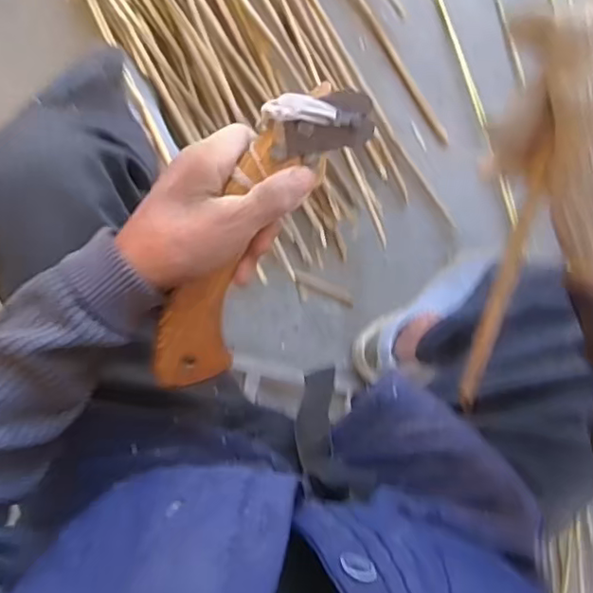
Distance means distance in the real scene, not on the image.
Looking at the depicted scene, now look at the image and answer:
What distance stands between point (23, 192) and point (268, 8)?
0.583 meters

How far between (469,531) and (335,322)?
524 millimetres

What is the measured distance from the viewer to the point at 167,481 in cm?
33.2

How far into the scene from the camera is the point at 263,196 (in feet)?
1.151

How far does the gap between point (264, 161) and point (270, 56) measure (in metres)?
0.569

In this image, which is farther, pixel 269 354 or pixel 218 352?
pixel 269 354

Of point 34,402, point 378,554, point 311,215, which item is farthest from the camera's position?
point 311,215

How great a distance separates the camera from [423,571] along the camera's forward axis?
0.274 metres

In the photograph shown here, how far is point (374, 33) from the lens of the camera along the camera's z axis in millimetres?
898

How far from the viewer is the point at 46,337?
0.331m

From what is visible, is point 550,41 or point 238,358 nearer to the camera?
point 550,41

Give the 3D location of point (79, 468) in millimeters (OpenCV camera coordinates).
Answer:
(-159, 126, 434)

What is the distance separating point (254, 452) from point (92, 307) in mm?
201

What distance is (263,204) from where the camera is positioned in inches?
13.78

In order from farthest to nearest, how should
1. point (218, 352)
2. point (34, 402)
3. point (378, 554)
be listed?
point (218, 352) → point (34, 402) → point (378, 554)

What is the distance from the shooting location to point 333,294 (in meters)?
0.922

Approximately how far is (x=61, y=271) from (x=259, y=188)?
0.124 meters

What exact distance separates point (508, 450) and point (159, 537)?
12.96 inches

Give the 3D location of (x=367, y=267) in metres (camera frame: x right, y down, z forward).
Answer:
(0.110, -0.045, 0.922)

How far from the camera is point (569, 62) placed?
274 millimetres

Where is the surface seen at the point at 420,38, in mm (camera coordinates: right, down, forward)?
(187, -391, 898)

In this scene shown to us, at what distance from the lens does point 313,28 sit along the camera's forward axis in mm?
868
